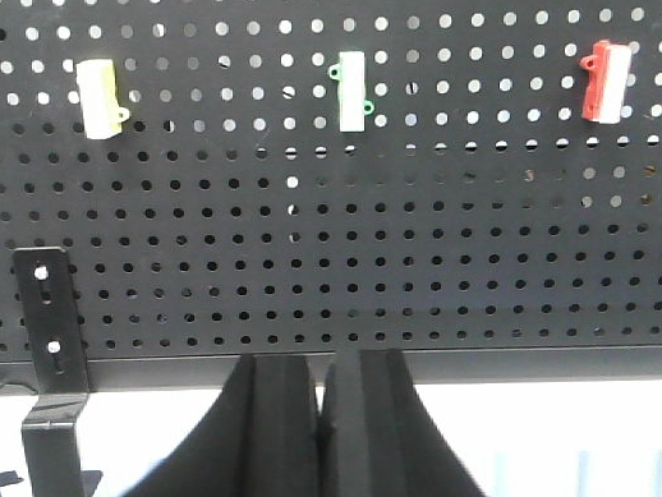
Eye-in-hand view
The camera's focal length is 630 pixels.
### Relative to the camera, is the point at column 100, row 26 nearer than the black bracket near column 49, row 339? Return a boolean.
true

### Relative to the camera, is the point at column 661, row 368 nearer than the point at column 430, row 50? Return a boolean.
false

### Depth to the point at column 13, row 210, please. Tell me briefly.
Close to 13.5 in.

### What's the depth to the point at column 7, row 192? Tell me briefly.
13.4 in, roughly.

### Estimate the camera's range to the point at column 551, row 176. Tell me briefly.
Approximately 13.4 in.

### Tell me the distance from the viewpoint to the point at column 281, row 87. Tell me briefly.
12.7 in.

